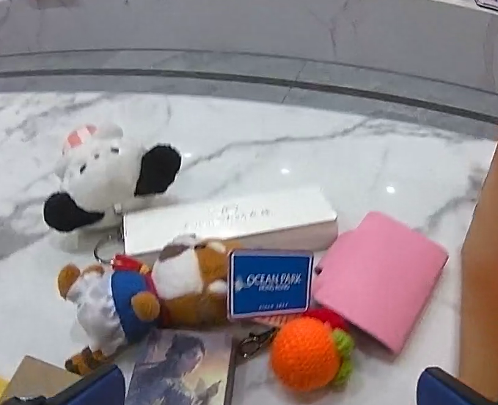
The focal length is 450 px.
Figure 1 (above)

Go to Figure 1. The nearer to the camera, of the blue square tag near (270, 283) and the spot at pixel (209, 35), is the blue square tag near (270, 283).
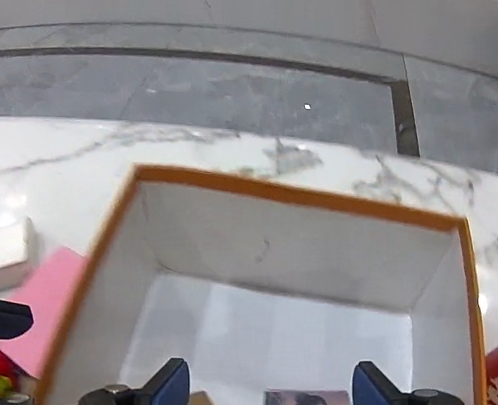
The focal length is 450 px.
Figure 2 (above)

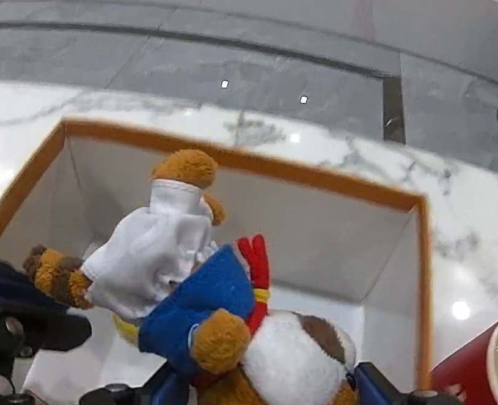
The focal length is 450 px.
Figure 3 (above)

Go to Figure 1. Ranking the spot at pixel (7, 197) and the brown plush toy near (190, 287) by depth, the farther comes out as the spot at pixel (7, 197).
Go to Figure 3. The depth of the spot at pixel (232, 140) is 42.3 cm.
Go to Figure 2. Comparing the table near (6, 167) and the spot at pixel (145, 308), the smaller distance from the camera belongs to the spot at pixel (145, 308).
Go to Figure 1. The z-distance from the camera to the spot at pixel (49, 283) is 33.4 cm.
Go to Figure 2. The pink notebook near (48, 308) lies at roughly 31.3 cm from the camera.
